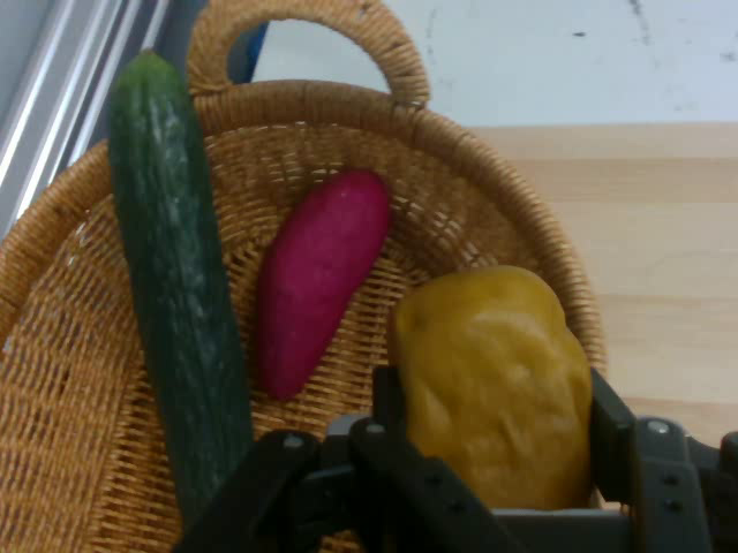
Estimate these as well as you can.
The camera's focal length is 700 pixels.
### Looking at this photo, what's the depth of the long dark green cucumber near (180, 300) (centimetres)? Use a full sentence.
Along the camera's viewing axis, the long dark green cucumber near (180, 300) is 27.6 centimetres out.

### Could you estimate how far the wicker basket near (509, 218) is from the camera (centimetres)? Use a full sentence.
From where the picture was taken, the wicker basket near (509, 218) is about 28.4 centimetres away.

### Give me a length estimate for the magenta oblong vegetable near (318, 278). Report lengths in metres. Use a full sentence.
Judging from the image, the magenta oblong vegetable near (318, 278) is about 0.103 metres long.

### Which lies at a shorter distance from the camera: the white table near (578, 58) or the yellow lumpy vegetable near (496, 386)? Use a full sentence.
Of the white table near (578, 58) and the yellow lumpy vegetable near (496, 386), the one in front from the camera's view is the yellow lumpy vegetable.

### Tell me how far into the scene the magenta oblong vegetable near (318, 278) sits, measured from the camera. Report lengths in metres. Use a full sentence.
From the lens, the magenta oblong vegetable near (318, 278) is about 0.305 metres away.

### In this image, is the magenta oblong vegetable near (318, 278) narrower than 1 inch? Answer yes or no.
no

